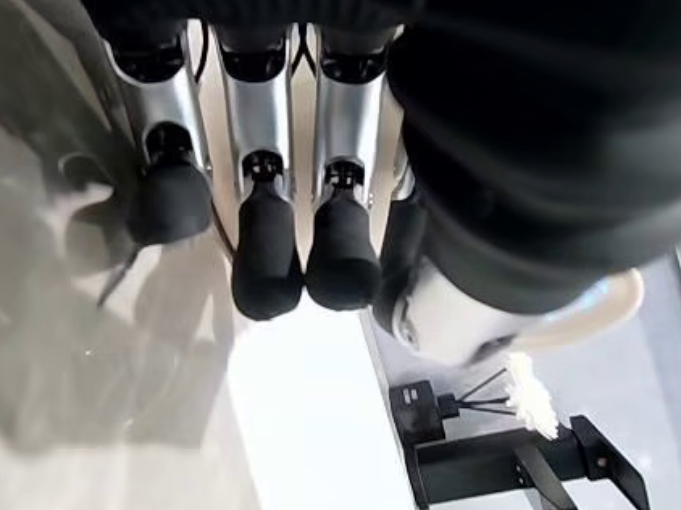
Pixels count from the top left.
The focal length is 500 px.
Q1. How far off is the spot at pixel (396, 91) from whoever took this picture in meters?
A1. 0.074 meters

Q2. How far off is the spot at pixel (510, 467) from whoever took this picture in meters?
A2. 0.474 meters

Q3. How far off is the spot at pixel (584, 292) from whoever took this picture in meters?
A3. 0.091 meters

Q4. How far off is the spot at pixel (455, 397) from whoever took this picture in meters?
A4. 0.532 meters

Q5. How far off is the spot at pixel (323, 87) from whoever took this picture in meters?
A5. 0.118 meters

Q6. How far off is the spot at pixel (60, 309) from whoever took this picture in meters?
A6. 0.110 meters

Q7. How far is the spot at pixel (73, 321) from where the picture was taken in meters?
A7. 0.112 meters

